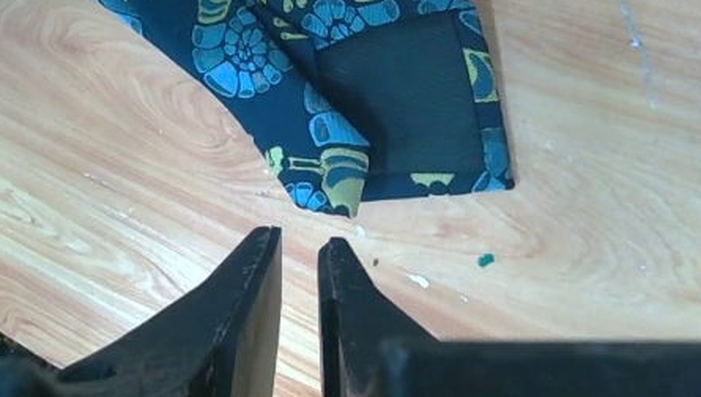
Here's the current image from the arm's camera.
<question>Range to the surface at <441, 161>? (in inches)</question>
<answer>8.2 in</answer>
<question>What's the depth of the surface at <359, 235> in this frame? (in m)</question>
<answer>0.237 m</answer>
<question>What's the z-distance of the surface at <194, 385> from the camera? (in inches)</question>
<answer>2.6 in</answer>
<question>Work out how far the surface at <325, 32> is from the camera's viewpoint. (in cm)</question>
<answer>20.8 cm</answer>
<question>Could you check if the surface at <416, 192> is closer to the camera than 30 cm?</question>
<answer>yes</answer>
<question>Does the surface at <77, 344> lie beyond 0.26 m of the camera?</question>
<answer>yes</answer>
